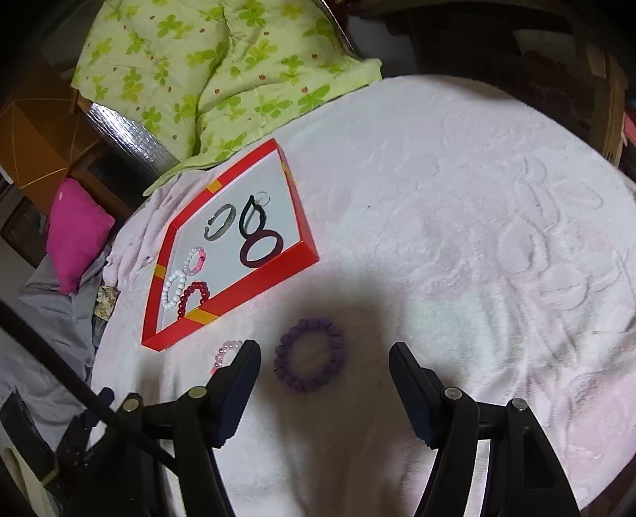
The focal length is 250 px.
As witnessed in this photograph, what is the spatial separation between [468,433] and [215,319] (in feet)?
0.819

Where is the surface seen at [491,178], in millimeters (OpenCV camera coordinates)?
(162, -97, 178)

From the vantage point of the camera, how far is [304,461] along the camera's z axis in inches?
5.32

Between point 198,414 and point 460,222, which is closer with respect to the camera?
point 198,414

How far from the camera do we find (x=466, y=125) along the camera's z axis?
0.748 feet

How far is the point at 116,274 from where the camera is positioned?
0.555 meters

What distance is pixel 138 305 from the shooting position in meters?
0.399

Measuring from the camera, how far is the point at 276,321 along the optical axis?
0.676ft

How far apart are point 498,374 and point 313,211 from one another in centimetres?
22.9

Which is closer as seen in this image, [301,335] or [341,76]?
[301,335]

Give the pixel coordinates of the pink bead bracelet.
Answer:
[224,350]

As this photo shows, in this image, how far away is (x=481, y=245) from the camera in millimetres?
157

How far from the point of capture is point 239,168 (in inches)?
14.66

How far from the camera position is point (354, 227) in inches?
8.68

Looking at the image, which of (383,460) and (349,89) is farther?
(349,89)

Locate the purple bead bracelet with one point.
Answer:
(309, 355)

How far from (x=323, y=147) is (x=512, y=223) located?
282mm

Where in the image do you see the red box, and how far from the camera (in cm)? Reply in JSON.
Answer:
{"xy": [234, 294], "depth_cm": 21.9}

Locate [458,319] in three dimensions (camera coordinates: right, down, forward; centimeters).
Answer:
(9.0, 2.6, 14.2)

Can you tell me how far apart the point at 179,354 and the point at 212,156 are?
55.4 centimetres
